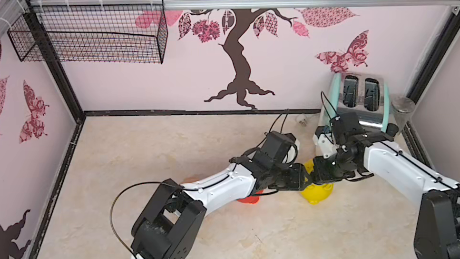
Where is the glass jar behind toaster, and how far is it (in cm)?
(400, 109), 104.4 cm
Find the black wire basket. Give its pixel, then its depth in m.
(36, 33), 0.992 m
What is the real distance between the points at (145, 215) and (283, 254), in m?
0.46
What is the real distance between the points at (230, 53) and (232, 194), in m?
0.59
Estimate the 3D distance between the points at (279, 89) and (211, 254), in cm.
63.1
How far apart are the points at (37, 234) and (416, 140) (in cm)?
126.2
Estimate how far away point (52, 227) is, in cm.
95.7
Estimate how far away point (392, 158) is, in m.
0.63
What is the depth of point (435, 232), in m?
0.50
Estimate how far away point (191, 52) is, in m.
1.10
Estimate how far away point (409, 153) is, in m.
1.12
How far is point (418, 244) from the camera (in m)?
0.54
